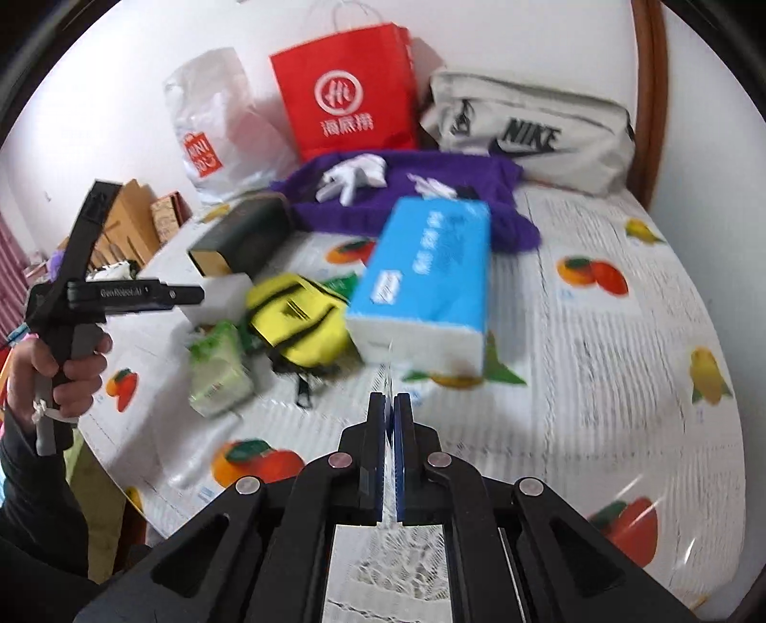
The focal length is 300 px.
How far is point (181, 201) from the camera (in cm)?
73.4
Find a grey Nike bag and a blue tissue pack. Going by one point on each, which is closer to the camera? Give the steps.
Grey Nike bag: pixel (568, 139), depth ≈ 31.4 cm
Blue tissue pack: pixel (416, 310), depth ≈ 17.4 cm
Depths: 17.4 < 31.4
Answer: blue tissue pack
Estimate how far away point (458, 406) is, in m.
0.189
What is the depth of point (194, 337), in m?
0.273
